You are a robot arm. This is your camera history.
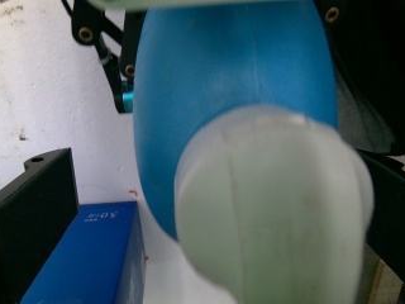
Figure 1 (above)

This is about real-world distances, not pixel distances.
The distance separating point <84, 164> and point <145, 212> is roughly 0.093 m.
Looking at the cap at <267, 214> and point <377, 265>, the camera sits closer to the cap at <267, 214>.
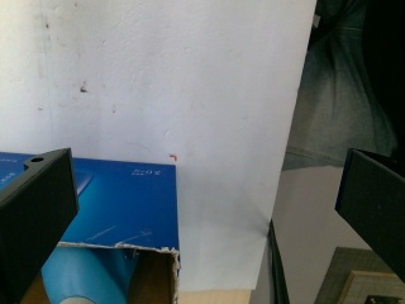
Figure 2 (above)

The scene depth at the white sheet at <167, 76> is 0.323 m.
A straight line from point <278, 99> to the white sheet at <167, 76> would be 0.140 m long.
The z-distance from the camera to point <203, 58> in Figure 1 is 0.073 m.
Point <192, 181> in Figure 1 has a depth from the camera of 0.061 m.
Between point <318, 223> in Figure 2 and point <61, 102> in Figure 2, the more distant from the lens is point <318, 223> in Figure 2.
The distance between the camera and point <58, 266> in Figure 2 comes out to 0.199 m.
